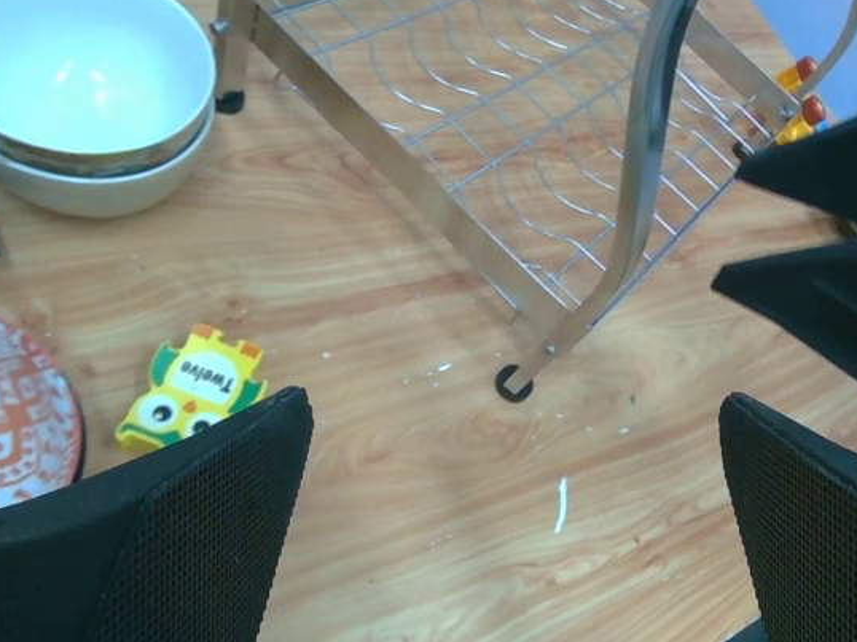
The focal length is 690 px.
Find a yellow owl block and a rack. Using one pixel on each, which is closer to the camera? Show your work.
Yellow owl block: pixel (206, 383), depth ≈ 33.5 cm
Rack: pixel (510, 32), depth ≈ 60.3 cm
Comparison: 33.5 < 60.3
Closer: yellow owl block
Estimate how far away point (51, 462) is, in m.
0.27
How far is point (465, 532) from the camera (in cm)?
37.2
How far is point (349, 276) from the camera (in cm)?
41.8
